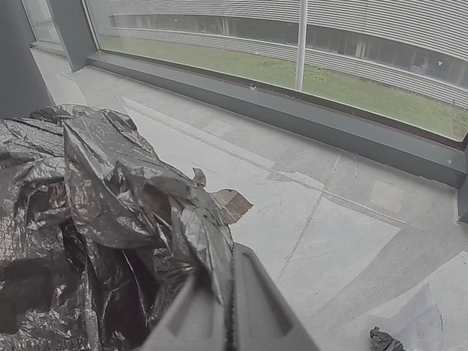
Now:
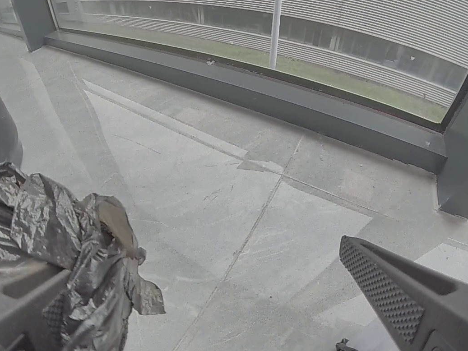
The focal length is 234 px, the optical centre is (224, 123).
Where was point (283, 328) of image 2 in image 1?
[327, 319]
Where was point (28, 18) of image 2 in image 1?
[70, 39]
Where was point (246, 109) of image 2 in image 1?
[287, 131]
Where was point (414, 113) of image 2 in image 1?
[438, 131]
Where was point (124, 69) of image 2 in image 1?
[170, 92]
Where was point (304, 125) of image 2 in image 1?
[340, 146]
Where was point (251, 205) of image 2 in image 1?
[298, 217]
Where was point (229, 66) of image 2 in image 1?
[270, 91]
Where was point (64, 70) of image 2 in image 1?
[111, 91]
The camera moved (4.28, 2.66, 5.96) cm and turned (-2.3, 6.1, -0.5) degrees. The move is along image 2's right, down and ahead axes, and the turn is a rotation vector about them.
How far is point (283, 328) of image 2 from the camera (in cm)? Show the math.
Match in image 1: (327, 319)
Lens distortion: too large to triangulate
Estimated depth ≈ 19.3 cm
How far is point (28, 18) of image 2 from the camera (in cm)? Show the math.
Match in image 1: (70, 39)
Lens distortion: too large to triangulate
Estimated depth ≈ 74.5 cm
